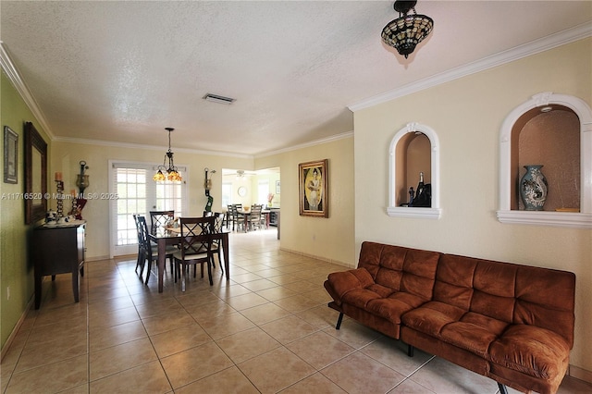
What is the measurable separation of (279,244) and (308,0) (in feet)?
21.2

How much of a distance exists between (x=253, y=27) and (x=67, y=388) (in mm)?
2812

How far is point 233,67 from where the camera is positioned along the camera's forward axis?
2.58 metres

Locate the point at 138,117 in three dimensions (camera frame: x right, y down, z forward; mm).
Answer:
(-2334, -1170, 4199)

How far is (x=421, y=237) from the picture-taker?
2.94 metres

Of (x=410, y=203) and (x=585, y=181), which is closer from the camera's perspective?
(x=585, y=181)

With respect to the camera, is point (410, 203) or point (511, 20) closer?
point (511, 20)

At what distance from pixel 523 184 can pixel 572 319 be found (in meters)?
1.05

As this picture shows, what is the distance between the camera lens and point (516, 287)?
6.95 ft

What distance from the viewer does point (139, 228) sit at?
4.77 meters

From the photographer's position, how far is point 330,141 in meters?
5.57

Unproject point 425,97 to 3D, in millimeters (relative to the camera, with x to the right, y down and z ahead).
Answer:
(1333, -1020, 2910)

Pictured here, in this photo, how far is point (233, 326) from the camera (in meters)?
2.87

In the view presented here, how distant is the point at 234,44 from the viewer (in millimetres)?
2178

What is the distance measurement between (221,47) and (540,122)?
271 cm

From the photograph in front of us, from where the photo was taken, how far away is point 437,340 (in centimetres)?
200

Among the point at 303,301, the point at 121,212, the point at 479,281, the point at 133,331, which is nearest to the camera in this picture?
the point at 479,281

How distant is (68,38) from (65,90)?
51.6 inches

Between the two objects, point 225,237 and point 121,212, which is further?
point 121,212

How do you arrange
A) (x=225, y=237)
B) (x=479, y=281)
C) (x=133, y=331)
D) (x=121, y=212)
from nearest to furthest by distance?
(x=479, y=281) → (x=133, y=331) → (x=225, y=237) → (x=121, y=212)

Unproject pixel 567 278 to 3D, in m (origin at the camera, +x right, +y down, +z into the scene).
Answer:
(1.85, 0.56, 1.94)

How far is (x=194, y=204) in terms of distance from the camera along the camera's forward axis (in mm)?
7102

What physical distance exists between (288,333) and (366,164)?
2.09 meters
